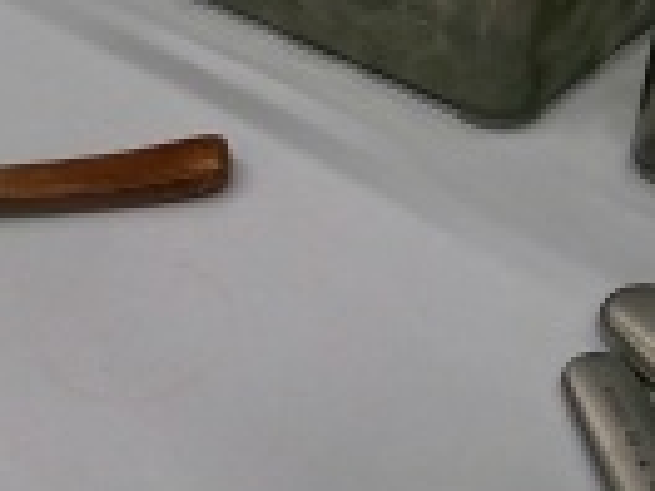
Checking: how far is the point at x=543, y=32 from my camera right now?
Roughly 242mm.

How far does the camera sit from the point at x=404, y=448?
Roughly 188mm.

depth from camera for the point at x=205, y=205
Roughly 239mm.

Is the point at x=131, y=106 more than 400mm from where the picture was taken? Write 1 for yes and 0 for no.
0

Range to the point at x=548, y=205?
Roughly 234mm.

So how far away from us is the point at x=156, y=443 in this picture?
Roughly 190mm.

